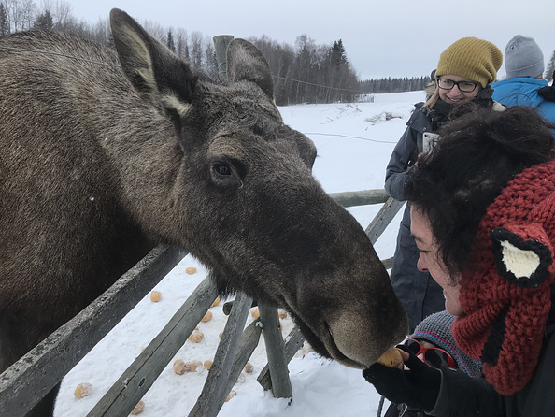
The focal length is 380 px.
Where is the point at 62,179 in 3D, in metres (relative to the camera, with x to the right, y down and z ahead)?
(-1.37, -0.19, 2.44)

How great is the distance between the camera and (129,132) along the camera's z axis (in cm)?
265

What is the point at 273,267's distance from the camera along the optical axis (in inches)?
84.1

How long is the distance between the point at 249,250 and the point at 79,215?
1.16 metres

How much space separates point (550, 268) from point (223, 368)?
9.04 ft

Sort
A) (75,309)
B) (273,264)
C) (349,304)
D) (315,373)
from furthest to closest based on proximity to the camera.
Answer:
(315,373), (75,309), (273,264), (349,304)

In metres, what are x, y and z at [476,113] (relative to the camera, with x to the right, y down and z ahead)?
(0.81, -0.39, 1.57)

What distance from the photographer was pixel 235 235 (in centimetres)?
225

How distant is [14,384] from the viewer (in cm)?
120

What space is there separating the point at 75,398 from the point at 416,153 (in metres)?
4.64

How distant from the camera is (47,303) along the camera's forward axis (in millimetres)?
2410

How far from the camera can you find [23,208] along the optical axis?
92.6 inches

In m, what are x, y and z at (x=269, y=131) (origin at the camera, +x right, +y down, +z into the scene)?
(-0.05, -0.48, 2.42)

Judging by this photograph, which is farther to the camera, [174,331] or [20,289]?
[174,331]

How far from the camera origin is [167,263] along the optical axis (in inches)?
97.8

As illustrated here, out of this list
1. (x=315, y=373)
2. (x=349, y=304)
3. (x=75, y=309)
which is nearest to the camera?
(x=349, y=304)

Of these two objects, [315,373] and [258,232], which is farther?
[315,373]

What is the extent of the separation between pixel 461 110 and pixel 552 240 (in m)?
1.29

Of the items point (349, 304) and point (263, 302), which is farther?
point (263, 302)

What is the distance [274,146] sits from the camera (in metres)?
2.35

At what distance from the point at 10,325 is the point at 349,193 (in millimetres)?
3837

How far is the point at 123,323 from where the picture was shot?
18.4ft

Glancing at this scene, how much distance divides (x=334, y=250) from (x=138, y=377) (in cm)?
183
